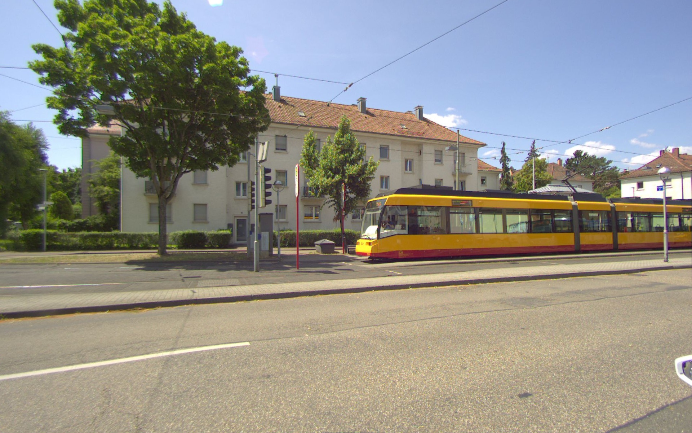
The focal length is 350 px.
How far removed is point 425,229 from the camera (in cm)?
1634

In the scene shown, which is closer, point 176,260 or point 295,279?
point 295,279

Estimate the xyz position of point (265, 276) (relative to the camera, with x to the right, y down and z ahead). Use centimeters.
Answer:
(-251, 164, 1065)

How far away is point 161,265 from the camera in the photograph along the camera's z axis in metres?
13.4

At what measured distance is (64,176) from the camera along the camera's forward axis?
5785 centimetres

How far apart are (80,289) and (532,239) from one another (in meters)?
19.2

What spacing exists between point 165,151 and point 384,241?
419 inches

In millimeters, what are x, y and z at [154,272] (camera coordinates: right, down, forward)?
(-6234, 1643, 11412)

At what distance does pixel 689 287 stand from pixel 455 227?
9170 mm

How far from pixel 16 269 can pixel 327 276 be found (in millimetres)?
11016

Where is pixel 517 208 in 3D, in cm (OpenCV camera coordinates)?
(1041, -61, 2195)

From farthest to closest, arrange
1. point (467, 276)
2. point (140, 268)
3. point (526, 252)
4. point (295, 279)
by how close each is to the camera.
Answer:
point (526, 252), point (140, 268), point (295, 279), point (467, 276)

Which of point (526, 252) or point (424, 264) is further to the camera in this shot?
point (526, 252)

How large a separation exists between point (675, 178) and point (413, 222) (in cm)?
6634

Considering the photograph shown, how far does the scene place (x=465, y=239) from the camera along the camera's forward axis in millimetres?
16995

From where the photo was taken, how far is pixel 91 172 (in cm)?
3597

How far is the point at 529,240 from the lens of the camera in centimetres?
1875

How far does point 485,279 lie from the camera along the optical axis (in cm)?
949

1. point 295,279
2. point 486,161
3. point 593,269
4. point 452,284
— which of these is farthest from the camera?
point 486,161

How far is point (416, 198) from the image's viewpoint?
1602 cm

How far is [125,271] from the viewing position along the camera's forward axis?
38.2ft

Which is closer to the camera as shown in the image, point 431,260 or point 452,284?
point 452,284

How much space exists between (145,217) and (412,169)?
24566 mm
